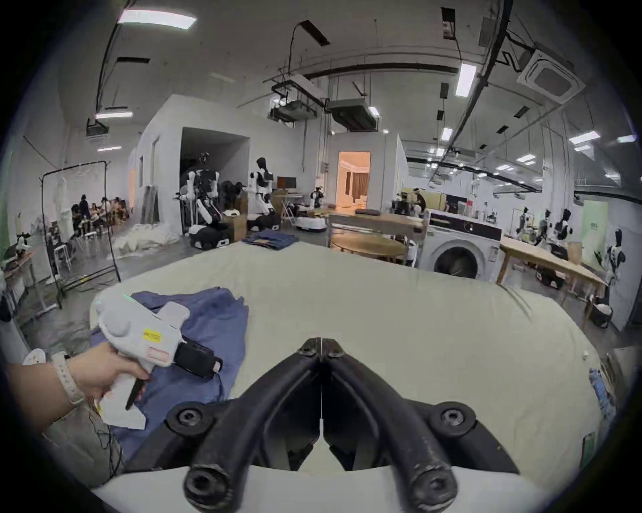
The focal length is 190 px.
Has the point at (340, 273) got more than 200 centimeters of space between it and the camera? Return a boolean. false
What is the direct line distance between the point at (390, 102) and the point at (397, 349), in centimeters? 867.7 centimeters
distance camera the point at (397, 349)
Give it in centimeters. 38.2 centimeters
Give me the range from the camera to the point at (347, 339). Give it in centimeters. 41.6 centimeters
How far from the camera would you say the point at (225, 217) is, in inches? 110.7 inches
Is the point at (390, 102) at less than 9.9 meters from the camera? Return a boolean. true
